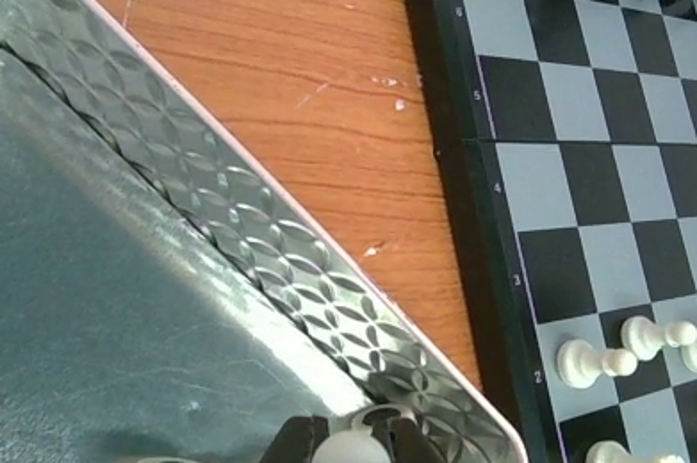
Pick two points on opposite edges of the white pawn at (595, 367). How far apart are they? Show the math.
Real size: about 2.3 cm
Edge pixels: (557, 359), (628, 374)
Apparent size = sqrt((628 - 557)^2 + (374 - 359)^2) = 73 px
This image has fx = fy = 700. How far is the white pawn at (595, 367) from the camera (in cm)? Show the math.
Distance = focal length * real size / apparent size = 700 * 2.3 / 73 = 22.1 cm
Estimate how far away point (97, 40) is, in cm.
14.7
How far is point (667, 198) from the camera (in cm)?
28.7
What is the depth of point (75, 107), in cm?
17.6
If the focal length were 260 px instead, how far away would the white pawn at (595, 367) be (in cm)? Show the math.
Distance = focal length * real size / apparent size = 260 * 2.3 / 73 = 8.2 cm
